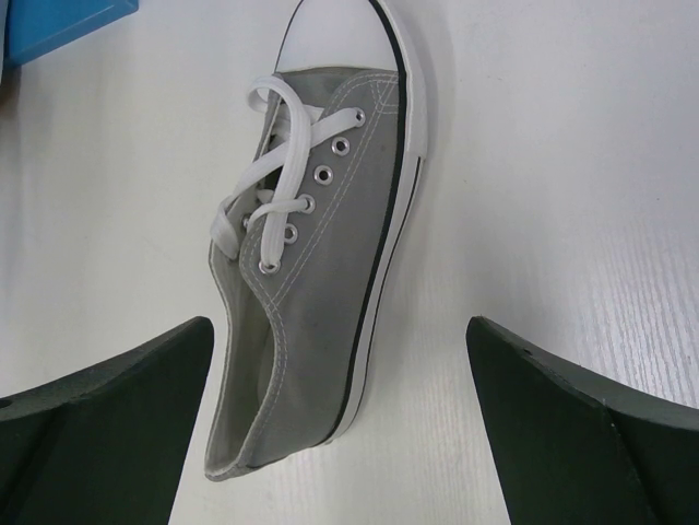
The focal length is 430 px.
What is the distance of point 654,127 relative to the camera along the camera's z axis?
0.633 ft

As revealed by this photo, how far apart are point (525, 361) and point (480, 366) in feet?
0.121

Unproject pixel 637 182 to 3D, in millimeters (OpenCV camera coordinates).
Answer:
(132, -38, 194)

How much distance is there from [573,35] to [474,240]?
4.39 inches

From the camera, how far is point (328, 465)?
9.61 inches

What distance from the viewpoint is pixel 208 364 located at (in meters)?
0.147

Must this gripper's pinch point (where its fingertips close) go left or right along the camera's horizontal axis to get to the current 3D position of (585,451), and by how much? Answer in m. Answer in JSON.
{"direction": "right", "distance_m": 0.043}

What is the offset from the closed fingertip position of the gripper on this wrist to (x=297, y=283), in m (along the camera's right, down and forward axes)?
(-0.020, -0.012, 0.043)

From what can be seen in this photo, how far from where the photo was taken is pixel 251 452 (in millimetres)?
179

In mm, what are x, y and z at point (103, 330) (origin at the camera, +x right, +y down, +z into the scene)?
(-189, 50, 326)

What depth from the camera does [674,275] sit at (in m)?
0.186

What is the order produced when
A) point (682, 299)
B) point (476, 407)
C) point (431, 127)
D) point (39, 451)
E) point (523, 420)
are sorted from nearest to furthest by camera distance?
point (39, 451) → point (523, 420) → point (682, 299) → point (476, 407) → point (431, 127)

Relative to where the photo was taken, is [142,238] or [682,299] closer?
[682,299]

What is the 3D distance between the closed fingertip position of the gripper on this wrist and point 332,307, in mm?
52

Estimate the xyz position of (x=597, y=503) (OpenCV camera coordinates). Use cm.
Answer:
(4.0, 3.8, 6.9)

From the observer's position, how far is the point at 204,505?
0.276 meters

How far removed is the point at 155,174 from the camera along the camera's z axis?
0.317 metres

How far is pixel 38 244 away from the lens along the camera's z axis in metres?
0.367

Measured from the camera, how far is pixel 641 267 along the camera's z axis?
19.1 cm

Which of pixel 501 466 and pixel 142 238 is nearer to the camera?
pixel 501 466

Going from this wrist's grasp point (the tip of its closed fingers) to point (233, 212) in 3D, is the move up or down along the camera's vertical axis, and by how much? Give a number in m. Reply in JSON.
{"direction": "up", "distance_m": 0.043}

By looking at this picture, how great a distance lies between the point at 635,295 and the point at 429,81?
0.495 feet

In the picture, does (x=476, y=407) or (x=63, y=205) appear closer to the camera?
(x=476, y=407)

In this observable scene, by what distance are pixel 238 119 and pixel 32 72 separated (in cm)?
25.3

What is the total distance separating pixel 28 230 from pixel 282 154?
31.7 cm

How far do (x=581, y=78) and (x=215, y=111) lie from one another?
22.7cm

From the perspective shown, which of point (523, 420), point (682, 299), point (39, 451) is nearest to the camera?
point (39, 451)
